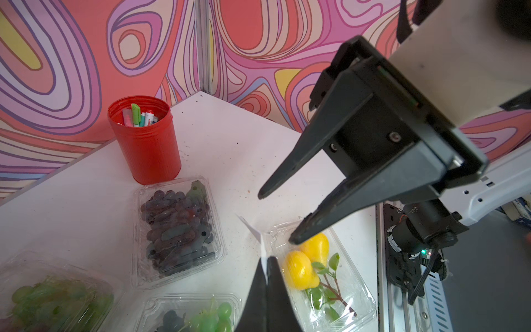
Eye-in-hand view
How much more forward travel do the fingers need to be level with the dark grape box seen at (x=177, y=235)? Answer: 156mm.
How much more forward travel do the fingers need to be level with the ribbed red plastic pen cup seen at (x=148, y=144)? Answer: 276mm.
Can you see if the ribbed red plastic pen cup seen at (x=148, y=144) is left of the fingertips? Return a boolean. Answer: True
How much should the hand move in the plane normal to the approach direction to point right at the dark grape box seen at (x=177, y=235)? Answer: Left by 143mm and down by 146mm.
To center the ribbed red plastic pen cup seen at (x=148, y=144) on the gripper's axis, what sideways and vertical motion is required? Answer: Left by 230mm and down by 46mm.
